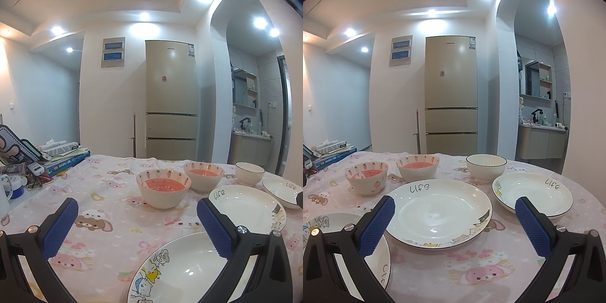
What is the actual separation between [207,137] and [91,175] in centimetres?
156.6

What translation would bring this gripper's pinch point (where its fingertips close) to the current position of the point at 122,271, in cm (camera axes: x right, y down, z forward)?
(-2.2, 11.8, 0.8)

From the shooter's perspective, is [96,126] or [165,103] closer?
[165,103]

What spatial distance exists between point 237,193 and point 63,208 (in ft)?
1.273

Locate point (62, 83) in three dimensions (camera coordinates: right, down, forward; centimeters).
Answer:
(-218.8, -175.5, 281.3)

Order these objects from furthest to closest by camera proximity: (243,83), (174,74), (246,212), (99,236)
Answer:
(243,83) > (174,74) > (246,212) > (99,236)

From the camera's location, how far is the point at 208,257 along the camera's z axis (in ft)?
0.503

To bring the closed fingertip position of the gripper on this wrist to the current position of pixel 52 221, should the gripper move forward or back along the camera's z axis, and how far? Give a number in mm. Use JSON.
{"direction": "back", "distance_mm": 67}

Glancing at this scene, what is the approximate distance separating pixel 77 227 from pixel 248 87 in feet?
8.553

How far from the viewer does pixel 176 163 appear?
0.610m

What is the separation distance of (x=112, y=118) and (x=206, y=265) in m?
1.856

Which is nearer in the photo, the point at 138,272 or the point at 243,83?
the point at 138,272

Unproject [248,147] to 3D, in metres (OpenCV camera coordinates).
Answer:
(1.275, -0.063, 1.552)

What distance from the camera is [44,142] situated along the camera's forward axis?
7.896 ft

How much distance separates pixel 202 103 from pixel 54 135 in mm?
3090

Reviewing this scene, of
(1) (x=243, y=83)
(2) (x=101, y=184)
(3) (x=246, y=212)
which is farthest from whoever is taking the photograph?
(1) (x=243, y=83)

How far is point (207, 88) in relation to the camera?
5.268 feet

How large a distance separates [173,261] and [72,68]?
4360 millimetres

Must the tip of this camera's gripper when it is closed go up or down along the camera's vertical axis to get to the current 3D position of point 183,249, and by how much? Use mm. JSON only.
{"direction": "down", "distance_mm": 95}

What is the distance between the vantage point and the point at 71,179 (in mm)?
387

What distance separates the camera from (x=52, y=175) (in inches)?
15.59

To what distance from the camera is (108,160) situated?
604 mm

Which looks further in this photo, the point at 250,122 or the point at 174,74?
the point at 250,122

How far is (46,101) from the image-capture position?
7.701ft

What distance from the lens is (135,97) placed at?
5.768 feet

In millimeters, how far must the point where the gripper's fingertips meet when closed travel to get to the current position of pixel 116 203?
204

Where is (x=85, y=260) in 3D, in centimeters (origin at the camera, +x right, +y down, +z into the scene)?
(-9.0, 15.5, 14.2)
